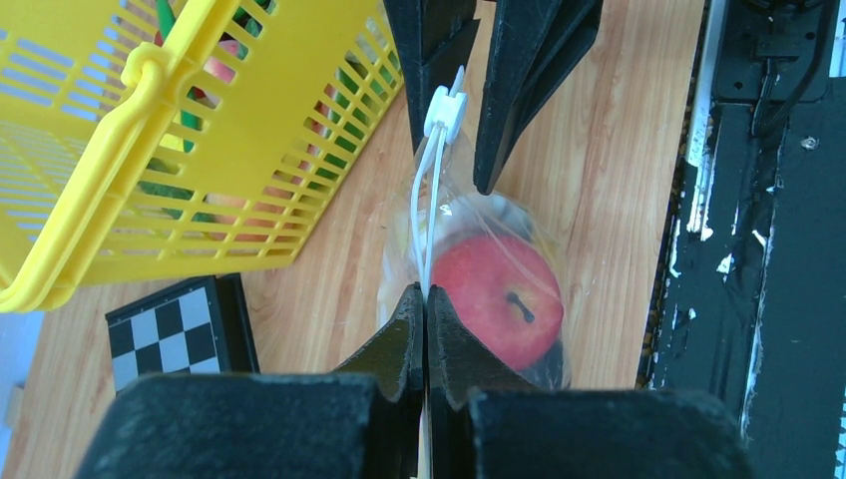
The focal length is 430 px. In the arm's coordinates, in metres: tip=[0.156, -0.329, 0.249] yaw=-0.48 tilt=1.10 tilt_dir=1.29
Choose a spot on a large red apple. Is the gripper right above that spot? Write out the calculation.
Large red apple: at (492, 271)
Spot straight below the gripper: (475, 301)
Offset right in the picture: about 0.007 m
Offset up in the picture: about 0.015 m
Picture right, in the arm's axes = (cos(yaw), sin(yaw)) = (cos(-0.48), sin(-0.48)) = (0.887, -0.462)
Picture up, in the arm's axes = (-sin(yaw), cos(yaw)) = (0.462, 0.887)
Move = offset right * picture right + offset up * picture up = 0.007 * (0.887, -0.462) + 0.015 * (0.462, 0.887) = (0.013, 0.010) m
New position = tip + move = (0.156, -0.329) + (0.013, 0.010) = (0.169, -0.319) m
Length of the move = sqrt(0.013^2 + 0.010^2) = 0.016 m
Lined up (within 0.02 m)? 0.016 < 0.02, so yes
